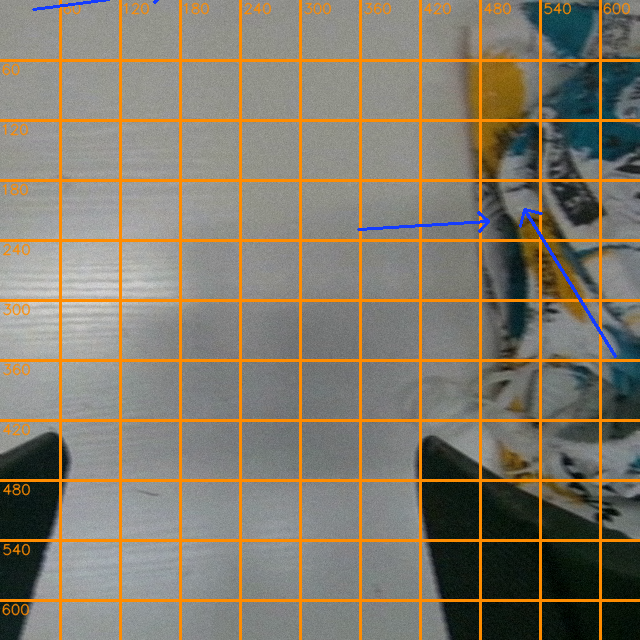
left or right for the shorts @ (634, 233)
right
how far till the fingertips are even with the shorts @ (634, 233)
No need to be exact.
approximately 16 cm
